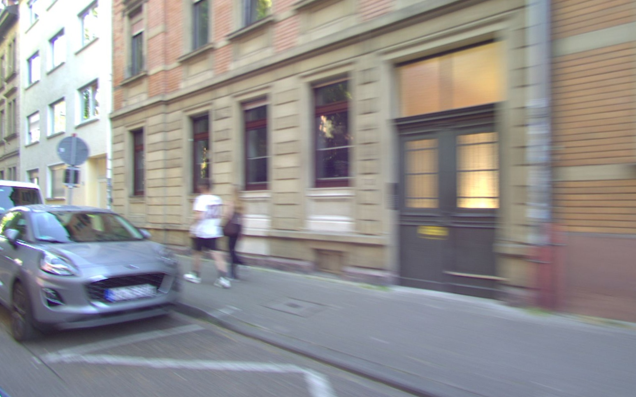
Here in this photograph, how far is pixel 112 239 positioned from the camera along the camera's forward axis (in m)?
5.41

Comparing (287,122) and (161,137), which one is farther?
(161,137)

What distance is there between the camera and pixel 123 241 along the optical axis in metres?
5.54

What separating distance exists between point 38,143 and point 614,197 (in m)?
22.3

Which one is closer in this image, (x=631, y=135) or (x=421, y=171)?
(x=631, y=135)

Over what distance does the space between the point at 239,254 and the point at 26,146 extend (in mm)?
18874

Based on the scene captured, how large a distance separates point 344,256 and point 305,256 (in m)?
0.83

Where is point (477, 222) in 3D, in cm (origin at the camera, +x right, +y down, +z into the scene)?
(229, 33, 583)

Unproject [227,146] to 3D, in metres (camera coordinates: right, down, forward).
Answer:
(-2.08, -1.16, 9.51)

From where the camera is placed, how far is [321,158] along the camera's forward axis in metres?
8.07

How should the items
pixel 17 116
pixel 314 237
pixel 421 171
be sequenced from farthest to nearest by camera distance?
pixel 17 116
pixel 314 237
pixel 421 171

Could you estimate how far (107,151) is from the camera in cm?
1387

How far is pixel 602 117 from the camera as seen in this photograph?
15.4 feet

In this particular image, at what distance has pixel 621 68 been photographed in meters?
4.58

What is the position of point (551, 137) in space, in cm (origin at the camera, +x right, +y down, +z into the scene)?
(288, -73, 500)

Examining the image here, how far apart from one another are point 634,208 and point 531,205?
3.44 ft

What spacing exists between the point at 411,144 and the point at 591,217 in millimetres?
2723

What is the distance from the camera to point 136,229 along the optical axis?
615 centimetres

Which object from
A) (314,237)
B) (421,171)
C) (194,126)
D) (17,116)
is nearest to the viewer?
(421,171)

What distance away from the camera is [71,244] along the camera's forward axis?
16.4 ft

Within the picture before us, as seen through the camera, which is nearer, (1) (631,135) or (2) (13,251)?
(1) (631,135)

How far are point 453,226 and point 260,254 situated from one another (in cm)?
424

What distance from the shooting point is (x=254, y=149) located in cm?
980
